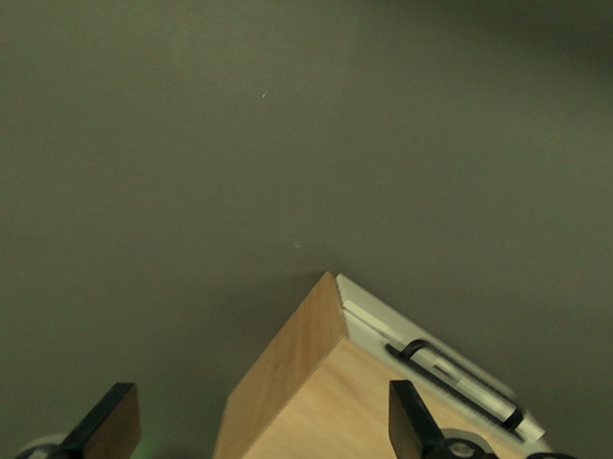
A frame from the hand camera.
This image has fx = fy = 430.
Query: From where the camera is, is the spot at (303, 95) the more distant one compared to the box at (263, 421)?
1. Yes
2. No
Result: 1.
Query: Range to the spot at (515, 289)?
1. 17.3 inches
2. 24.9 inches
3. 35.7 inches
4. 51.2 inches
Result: 2.
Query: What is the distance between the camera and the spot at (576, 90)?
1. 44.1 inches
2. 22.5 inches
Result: 2.
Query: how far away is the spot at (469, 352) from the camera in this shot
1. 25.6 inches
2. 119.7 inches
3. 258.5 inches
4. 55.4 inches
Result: 1.
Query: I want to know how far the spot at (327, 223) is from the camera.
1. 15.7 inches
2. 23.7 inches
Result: 2.
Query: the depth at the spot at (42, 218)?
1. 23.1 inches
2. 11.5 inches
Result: 1.
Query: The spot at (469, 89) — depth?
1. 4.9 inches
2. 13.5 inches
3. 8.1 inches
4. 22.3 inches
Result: 4.
